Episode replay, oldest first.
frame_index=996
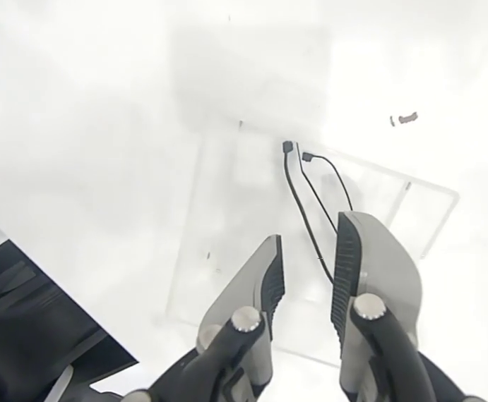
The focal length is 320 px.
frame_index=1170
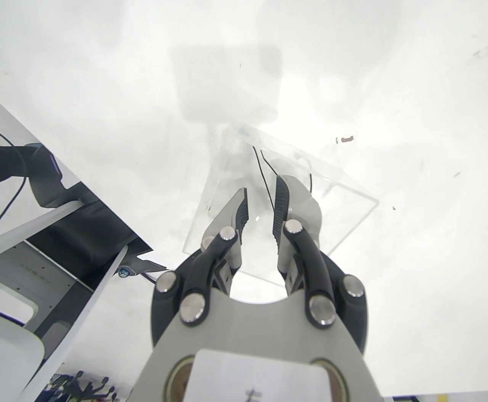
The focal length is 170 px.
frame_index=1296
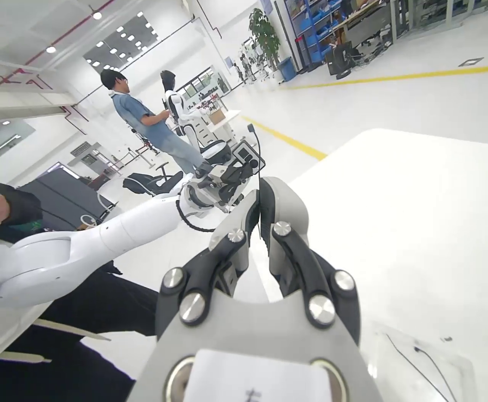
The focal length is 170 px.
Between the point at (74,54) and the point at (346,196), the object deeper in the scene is the point at (74,54).
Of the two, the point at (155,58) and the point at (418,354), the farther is the point at (155,58).
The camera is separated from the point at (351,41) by 2945 millimeters.
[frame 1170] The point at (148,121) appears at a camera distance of 123 millimeters.
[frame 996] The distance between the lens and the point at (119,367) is 636 millimeters.
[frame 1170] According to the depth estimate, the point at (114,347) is 1799 millimeters from the camera.
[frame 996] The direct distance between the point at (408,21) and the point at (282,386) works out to 211 millimeters.
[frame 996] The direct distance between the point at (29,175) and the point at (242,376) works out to 162 millimeters.
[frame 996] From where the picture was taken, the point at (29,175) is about 186 millimeters away.
